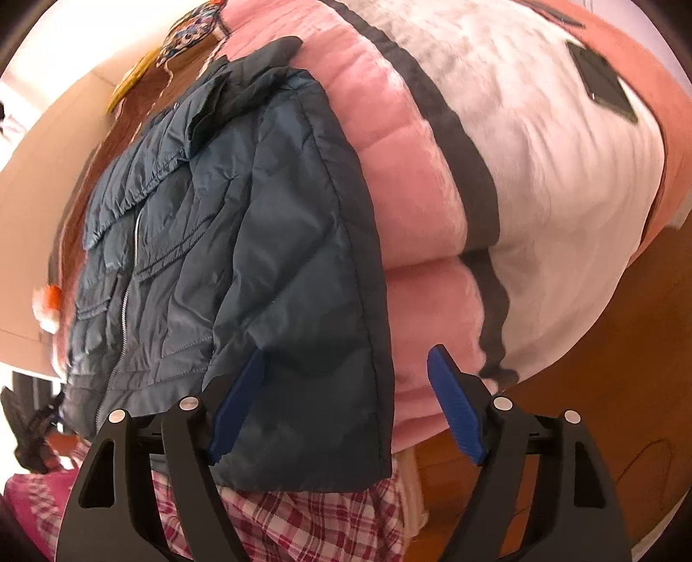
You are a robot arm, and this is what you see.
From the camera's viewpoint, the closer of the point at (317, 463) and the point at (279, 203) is the point at (317, 463).
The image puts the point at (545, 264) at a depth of 7 inches.
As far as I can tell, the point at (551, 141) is 6 inches from the camera.
